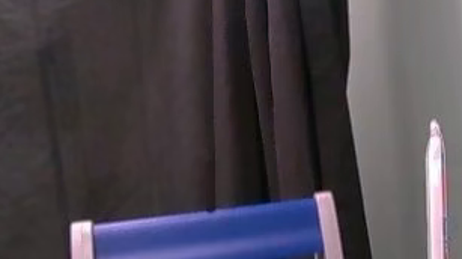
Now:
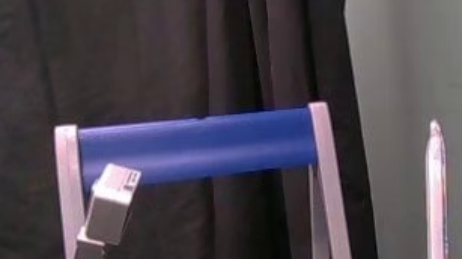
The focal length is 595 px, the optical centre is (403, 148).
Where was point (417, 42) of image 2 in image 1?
[417, 120]
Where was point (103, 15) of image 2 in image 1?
[113, 97]
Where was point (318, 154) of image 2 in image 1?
[323, 242]
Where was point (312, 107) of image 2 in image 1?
[317, 197]
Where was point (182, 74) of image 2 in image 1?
[189, 153]
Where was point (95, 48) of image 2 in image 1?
[105, 129]
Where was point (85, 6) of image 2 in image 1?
[96, 89]
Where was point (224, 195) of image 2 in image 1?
out of view
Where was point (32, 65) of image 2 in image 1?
[43, 146]
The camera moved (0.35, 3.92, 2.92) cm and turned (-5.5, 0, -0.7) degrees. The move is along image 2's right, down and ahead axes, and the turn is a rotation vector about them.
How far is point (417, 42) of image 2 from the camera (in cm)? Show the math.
Same point in image 1: (417, 120)
Lens distortion: small
Corrected for the turn = (417, 120) rotated by (5.5, 0, 0.7) degrees = (418, 62)
Disparity in y = 62 − 42 = 20 px
Pixels from centre = 62 − 148 = -86 px
Depth = (focal length × move down − pixels from centre × move ahead) ÷ disparity = (595 × 3.92 − (-86) × 2.92) ÷ 20 = (2332.4 − (-251.12)) ÷ 20 = 2583.52 ÷ 20 = 129.2 cm
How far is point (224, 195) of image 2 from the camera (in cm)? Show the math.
Same point in image 1: out of view, so can't triangulate
Depth ≈ 118.5 cm
